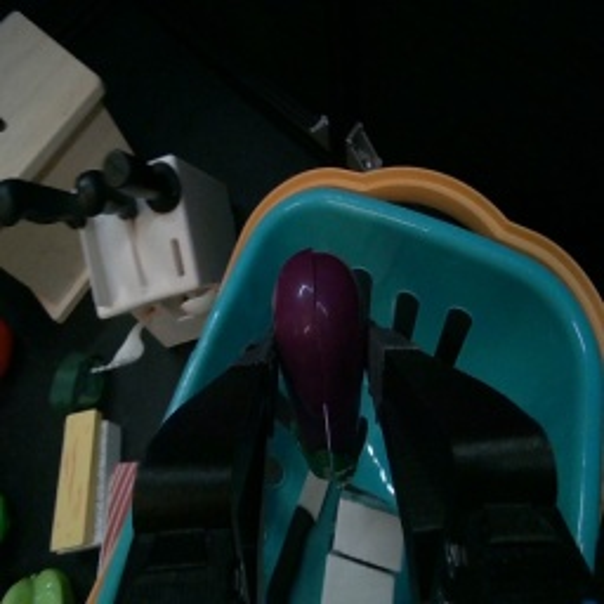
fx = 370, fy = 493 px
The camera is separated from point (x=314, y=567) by 25 cm.
